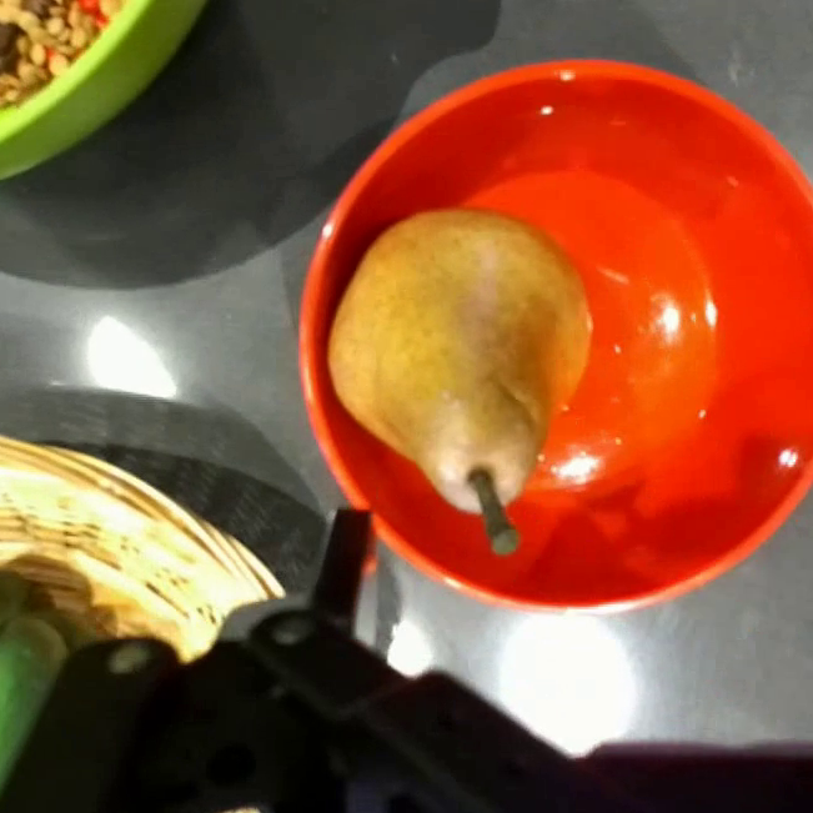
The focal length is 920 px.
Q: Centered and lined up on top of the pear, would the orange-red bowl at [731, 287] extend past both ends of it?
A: yes
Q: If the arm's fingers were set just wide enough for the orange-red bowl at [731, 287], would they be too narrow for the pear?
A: no
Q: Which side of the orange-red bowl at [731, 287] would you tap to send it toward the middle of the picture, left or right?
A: right
